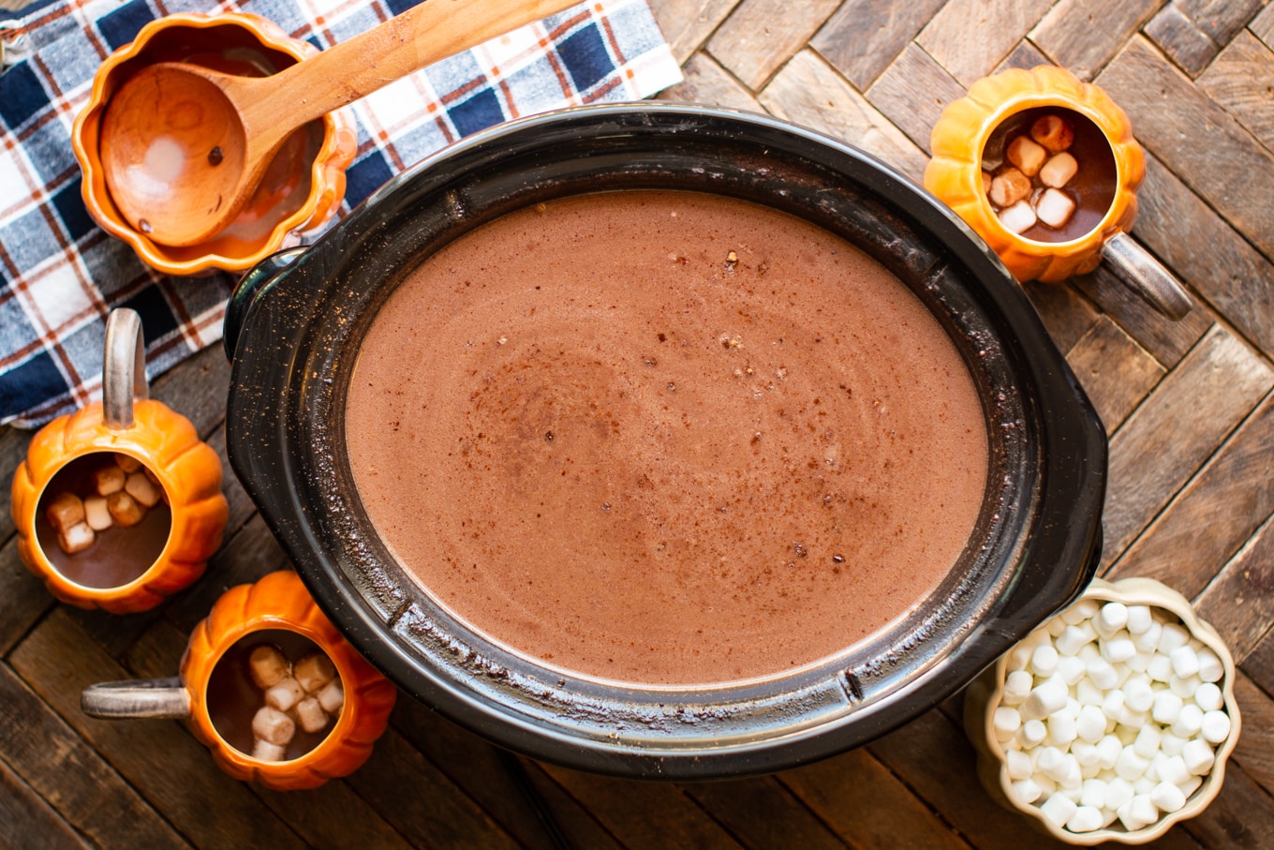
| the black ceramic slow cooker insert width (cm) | 32.1 |
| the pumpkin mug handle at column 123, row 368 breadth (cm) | 1.7 |
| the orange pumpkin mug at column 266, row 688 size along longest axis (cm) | 13.0 |
